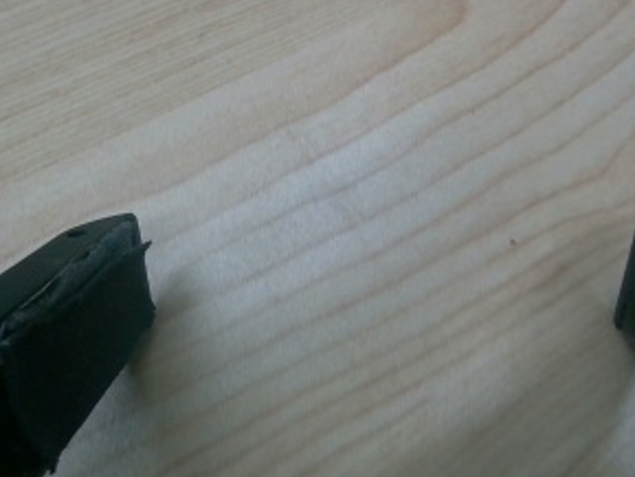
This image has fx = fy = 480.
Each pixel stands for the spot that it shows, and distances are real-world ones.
The distance from point (578, 313) to point (190, 58) is 4.3 in.
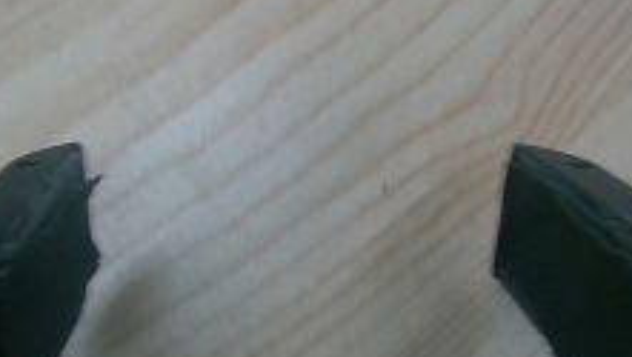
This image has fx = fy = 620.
The distance from point (624, 158) to point (101, 341) is 4.1 in.
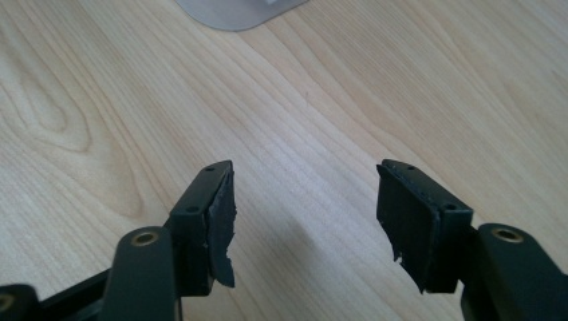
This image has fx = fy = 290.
The distance from point (553, 230) to point (440, 145) is 3.3 in.
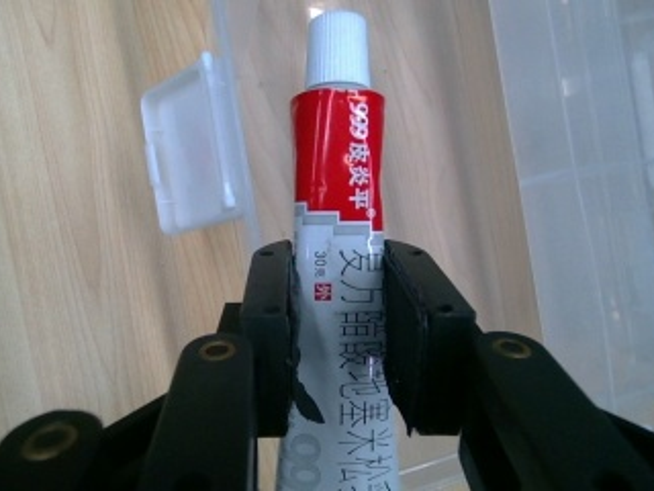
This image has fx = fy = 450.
The distance from point (491, 399) to point (260, 181) is 8.9 in.
